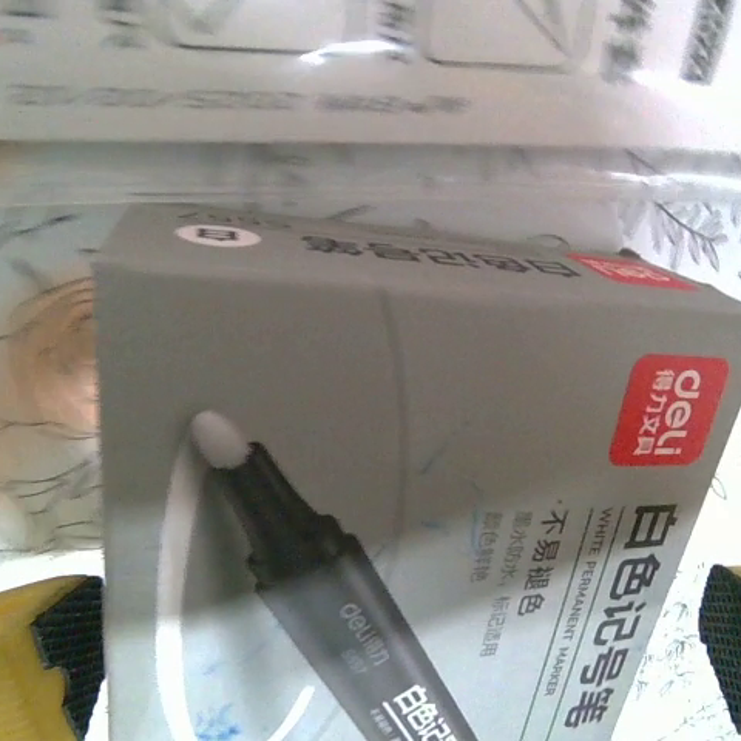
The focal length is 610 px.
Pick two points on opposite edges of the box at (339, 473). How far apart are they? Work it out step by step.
Physical size ≈ 7.7 cm
Edges: (104, 473), (713, 473)
Size in the image = 713 - 104 = 609 px
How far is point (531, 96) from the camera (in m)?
0.092
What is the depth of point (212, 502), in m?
0.065
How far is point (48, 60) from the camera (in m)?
0.074
